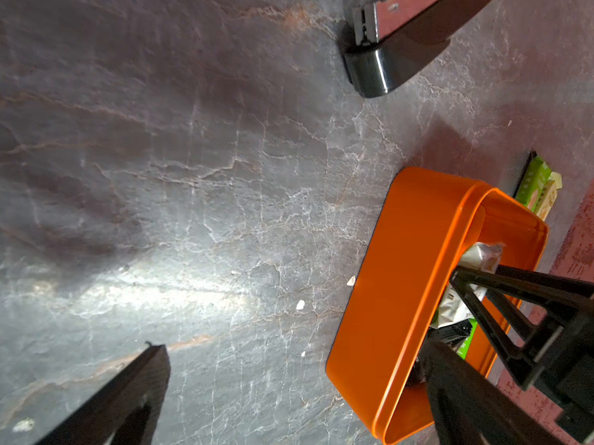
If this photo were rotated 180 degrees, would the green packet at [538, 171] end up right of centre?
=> no
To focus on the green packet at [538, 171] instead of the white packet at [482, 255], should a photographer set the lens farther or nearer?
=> farther
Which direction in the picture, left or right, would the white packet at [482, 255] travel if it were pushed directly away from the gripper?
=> right
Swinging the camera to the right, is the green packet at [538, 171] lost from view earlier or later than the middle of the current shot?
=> later
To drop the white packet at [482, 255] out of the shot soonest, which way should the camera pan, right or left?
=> left
